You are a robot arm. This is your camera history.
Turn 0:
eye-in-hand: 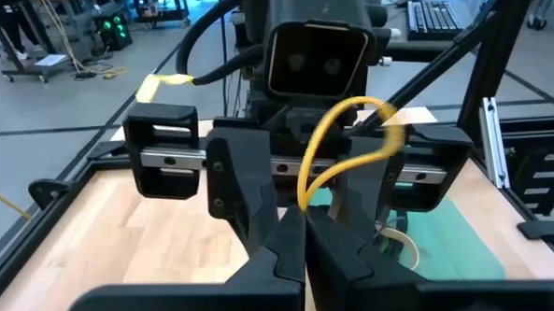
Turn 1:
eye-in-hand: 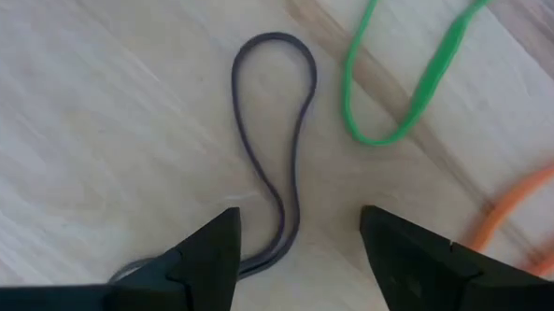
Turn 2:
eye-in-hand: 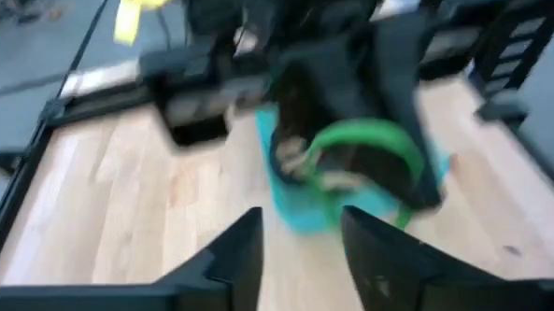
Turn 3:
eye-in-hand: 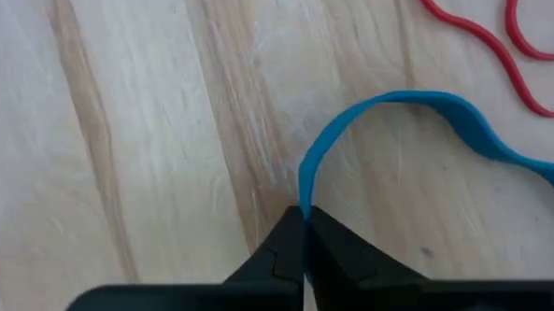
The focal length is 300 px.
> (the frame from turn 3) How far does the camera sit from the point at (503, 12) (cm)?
Approx. 10.8 cm
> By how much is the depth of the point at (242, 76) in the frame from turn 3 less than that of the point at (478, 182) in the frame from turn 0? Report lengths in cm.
38.8 cm
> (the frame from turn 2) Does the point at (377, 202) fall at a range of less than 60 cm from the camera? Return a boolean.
True
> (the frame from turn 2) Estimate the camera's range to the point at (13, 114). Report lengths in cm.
Approx. 218.4 cm
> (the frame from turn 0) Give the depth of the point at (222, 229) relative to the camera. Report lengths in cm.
Approx. 44.9 cm
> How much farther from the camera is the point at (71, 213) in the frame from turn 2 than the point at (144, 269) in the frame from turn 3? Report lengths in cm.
33.4 cm
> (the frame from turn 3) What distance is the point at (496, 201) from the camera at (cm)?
Approx. 11.2 cm
